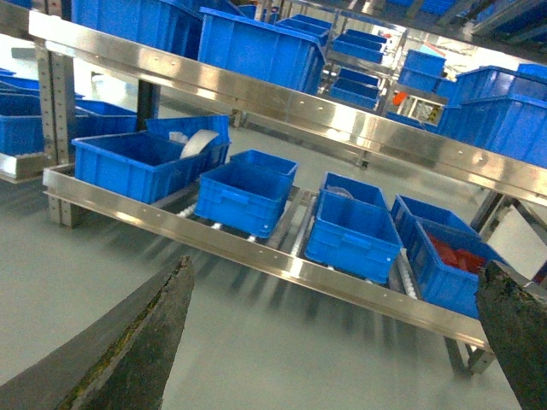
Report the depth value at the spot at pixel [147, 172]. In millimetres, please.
The spot at pixel [147, 172] has a depth from the camera of 1236 millimetres.
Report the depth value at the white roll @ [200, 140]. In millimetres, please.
The white roll @ [200, 140] has a depth from the camera of 1670 millimetres.
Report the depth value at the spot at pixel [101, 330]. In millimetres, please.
The spot at pixel [101, 330] has a depth from the camera of 72 millimetres.
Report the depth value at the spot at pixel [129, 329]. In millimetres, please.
The spot at pixel [129, 329] has a depth from the camera of 72 millimetres.
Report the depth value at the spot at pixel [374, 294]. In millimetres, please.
The spot at pixel [374, 294] has a depth from the camera of 1255 millimetres.
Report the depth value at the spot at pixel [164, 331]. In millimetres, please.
The spot at pixel [164, 331] has a depth from the camera of 100 millimetres.
